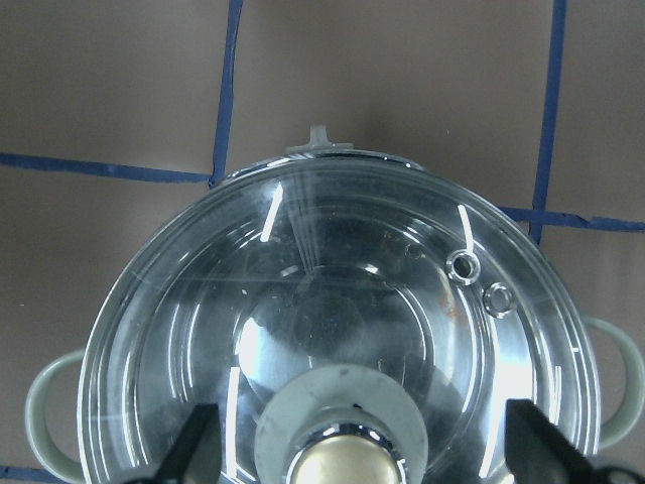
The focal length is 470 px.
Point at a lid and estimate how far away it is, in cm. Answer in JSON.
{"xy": [326, 257], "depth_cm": 22.8}
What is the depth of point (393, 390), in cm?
18.0
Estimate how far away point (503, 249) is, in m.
0.213
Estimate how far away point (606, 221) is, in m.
0.348
